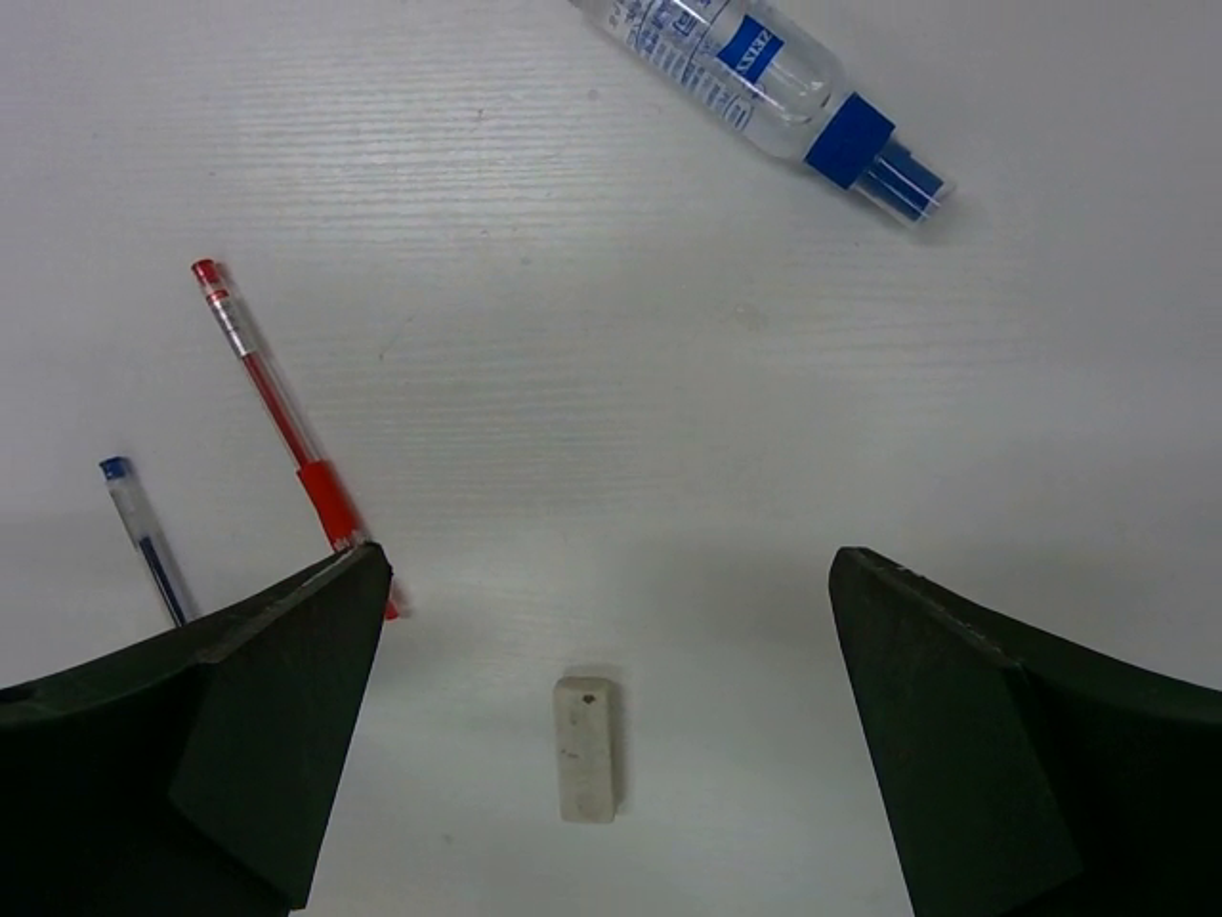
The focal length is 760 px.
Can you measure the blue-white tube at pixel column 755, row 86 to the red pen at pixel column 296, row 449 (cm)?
around 19.8 cm
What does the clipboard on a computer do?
It temporarily holds things you copy or cut so you can paste them elsewhere.
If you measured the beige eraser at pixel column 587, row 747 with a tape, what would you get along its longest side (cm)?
around 5.6 cm
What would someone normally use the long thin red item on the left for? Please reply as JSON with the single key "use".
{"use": "writing"}
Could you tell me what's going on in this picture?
Two dark gripper fingers reach over a pale surface where a red pen, a blue pen, a clear bottle with a blue cap and a small off-white block are lying.
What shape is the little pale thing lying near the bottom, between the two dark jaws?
It is a narrow rectangular block.
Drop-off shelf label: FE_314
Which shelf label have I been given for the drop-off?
Shelf label FE_314
